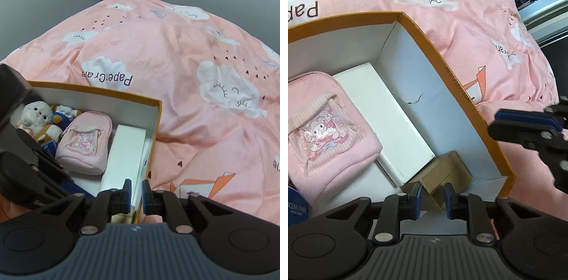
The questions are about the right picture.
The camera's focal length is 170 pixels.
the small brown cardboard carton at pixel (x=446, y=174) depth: 172 millimetres
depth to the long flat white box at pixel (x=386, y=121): 196 millimetres
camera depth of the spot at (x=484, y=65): 258 millimetres
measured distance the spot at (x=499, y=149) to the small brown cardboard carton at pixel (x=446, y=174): 60 millimetres
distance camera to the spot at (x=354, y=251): 48 millimetres
